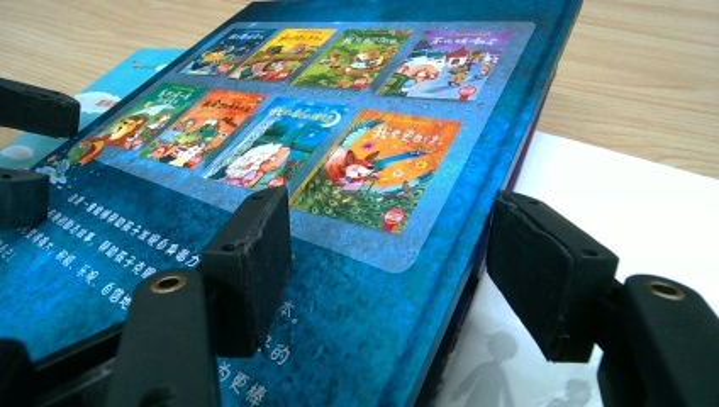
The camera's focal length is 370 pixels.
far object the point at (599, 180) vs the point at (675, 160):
point at (675, 160)
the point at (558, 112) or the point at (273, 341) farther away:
point at (558, 112)
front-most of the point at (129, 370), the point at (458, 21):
point at (129, 370)
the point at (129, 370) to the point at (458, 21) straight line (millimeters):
196
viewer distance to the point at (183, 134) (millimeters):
172
